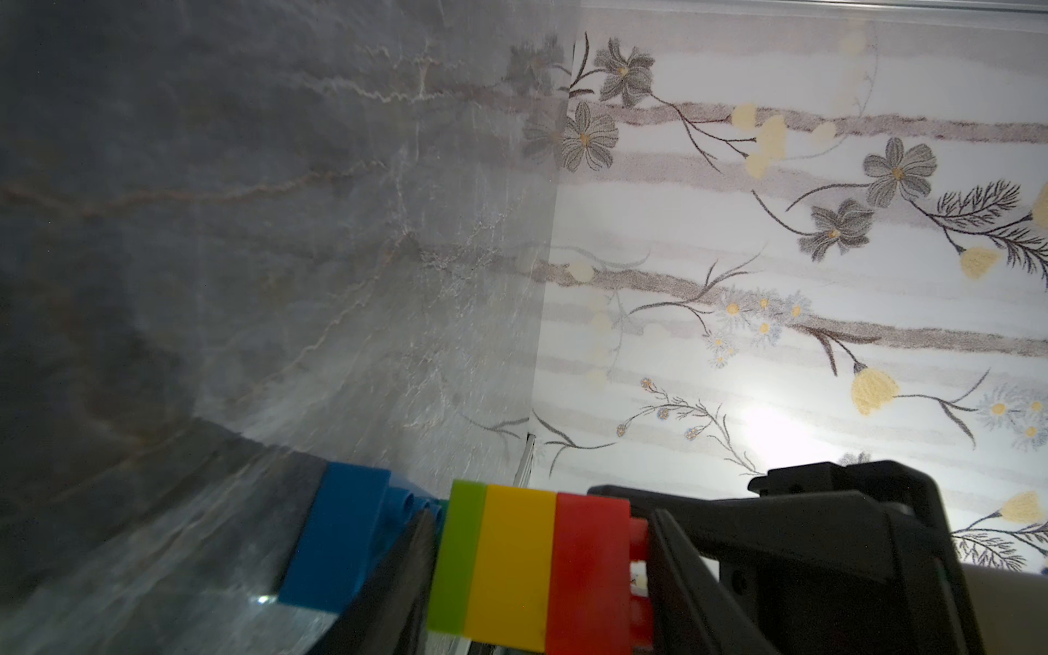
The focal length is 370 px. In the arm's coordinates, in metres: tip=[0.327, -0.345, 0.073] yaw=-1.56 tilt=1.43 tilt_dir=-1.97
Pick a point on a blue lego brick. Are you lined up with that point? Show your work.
Blue lego brick: pixel (365, 503)
Spot straight below the gripper: (379, 503)
Offset right in the image ≈ 0.000 m
Offset up in the image ≈ -0.001 m
Image right, in the arm's axes = (cos(yaw), sin(yaw)) = (cos(-1.56), sin(-1.56)) = (0.011, -1.000)
Image up, in the arm's axes = (-sin(yaw), cos(yaw)) = (1.000, 0.011)
Move = offset right × image right + offset up × image up = 0.000 × (0.011, -1.000) + (-0.001) × (1.000, 0.011) = (-0.001, 0.000) m
Goal = tip + move = (0.327, -0.345) + (-0.001, 0.000) = (0.326, -0.345) m
Distance to move = √((-0.001)² + 0.000²) = 0.001 m
Lined up (within 0.02 m)? 0.001 < 0.02, so yes
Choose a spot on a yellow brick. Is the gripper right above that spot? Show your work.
Yellow brick: pixel (514, 549)
Spot straight below the gripper: (379, 503)
Offset right in the image ≈ -0.005 m, after correcting for the viewing angle (in raw pixels, the point is right of the landing spot)
Offset up in the image ≈ 0.004 m
Image right, in the arm's axes = (cos(yaw), sin(yaw)) = (cos(-1.56), sin(-1.56)) = (0.011, -1.000)
Image up, in the arm's axes = (-sin(yaw), cos(yaw)) = (1.000, 0.011)
Move = offset right × image right + offset up × image up = -0.005 × (0.011, -1.000) + 0.004 × (1.000, 0.011) = (0.004, 0.005) m
Goal = tip + move = (0.327, -0.345) + (0.004, 0.005) = (0.331, -0.340) m
Distance to move = √(0.004² + 0.005²) = 0.006 m
Lined up (within 0.02 m)? 0.006 < 0.02, so yes
